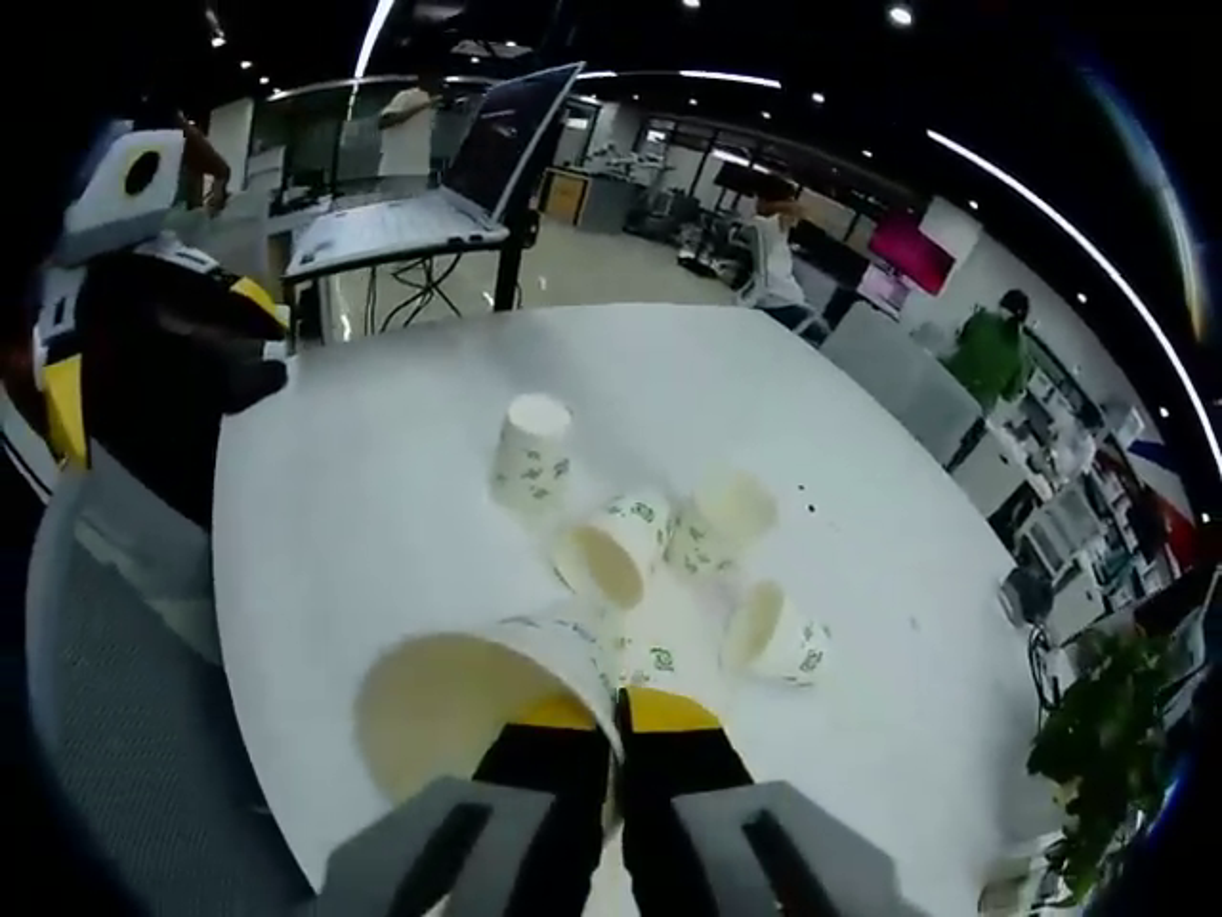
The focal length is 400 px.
### is the cup @ x=604, y=554 thinner than 4 cm across
no

### how big is the cup @ x=604, y=554 lengthwise
Answer in cm. Round it. Answer in a sentence.
It's 9 cm long.

### What depth does the camera see the cup @ x=604, y=554 at (cm)? Round it. Answer in a sentence.
Its depth is about 28 cm.

### What is the direct line distance between the cup @ x=604, y=554 and the laptop @ x=461, y=214 (cm)? Round it. Tell me briefly.
50 cm or so.

